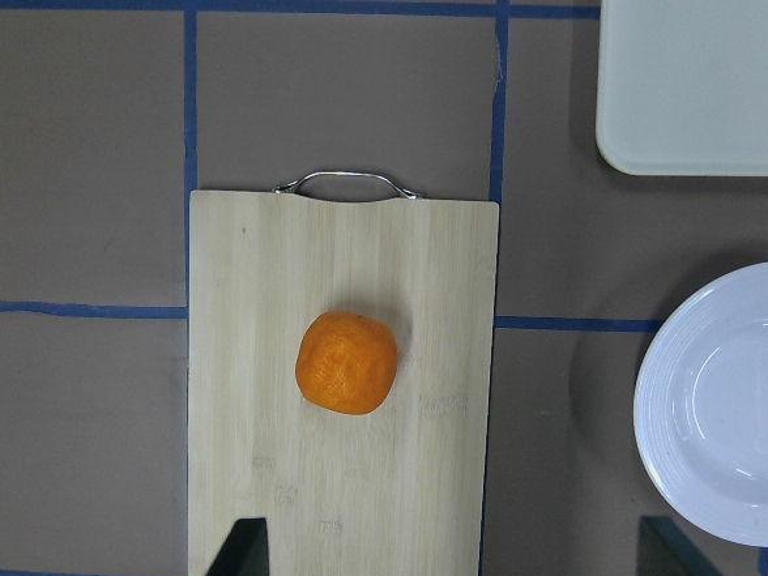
Input: How far left or right of the fingertips is the orange located at (348,362)? No need to be exact.
Output: For the orange located at (348,362): 0.05 meters left.
Input: Measured only along the gripper's pointing direction, how far away from the fingertips is the orange located at (348,362)? No need to be exact.
Output: Close to 0.26 meters.
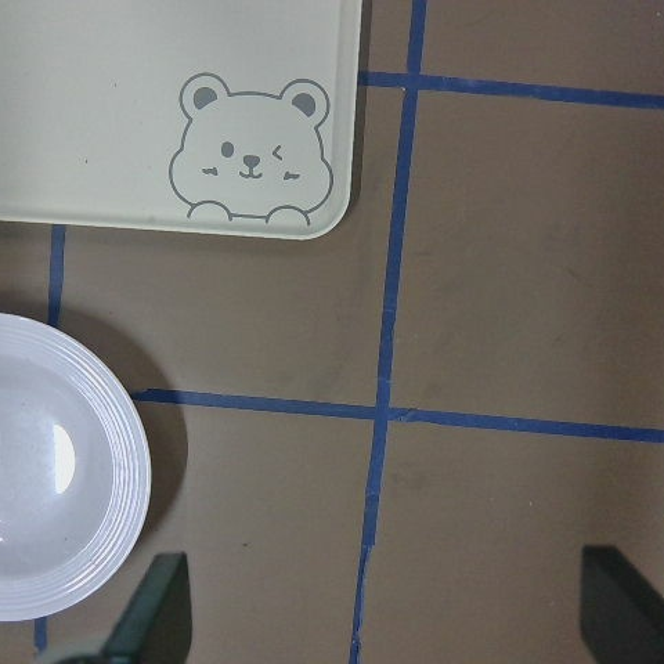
Input: How far left or right of the fingertips is the plate located at (13,484)? No need to be exact.
Output: For the plate located at (13,484): 0.25 meters left.
Input: Measured only along the gripper's pointing direction, how far away from the fingertips is the tray located at (96,97)? No need to be exact.
Output: Close to 0.31 meters.
